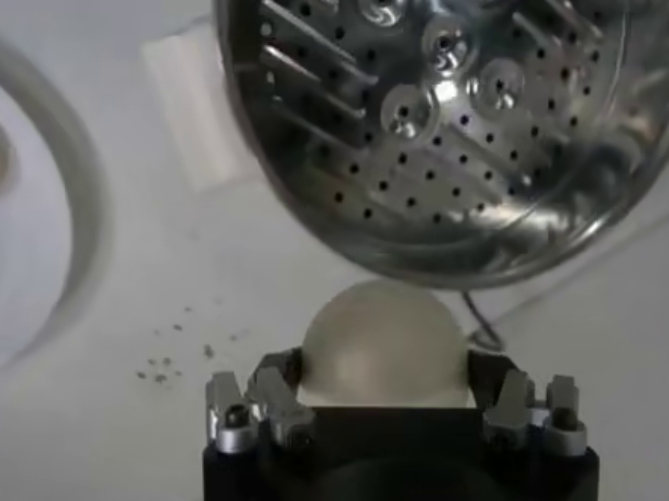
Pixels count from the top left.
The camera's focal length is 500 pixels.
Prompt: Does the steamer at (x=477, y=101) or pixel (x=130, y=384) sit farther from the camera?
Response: pixel (x=130, y=384)

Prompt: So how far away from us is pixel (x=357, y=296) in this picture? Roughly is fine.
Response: 24 cm

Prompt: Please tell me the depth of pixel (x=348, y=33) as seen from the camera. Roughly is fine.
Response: 31 cm

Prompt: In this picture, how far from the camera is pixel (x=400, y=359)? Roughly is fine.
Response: 22 cm

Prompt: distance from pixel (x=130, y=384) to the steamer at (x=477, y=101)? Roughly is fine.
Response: 43 cm

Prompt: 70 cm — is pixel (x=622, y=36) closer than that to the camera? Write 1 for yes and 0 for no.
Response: 1

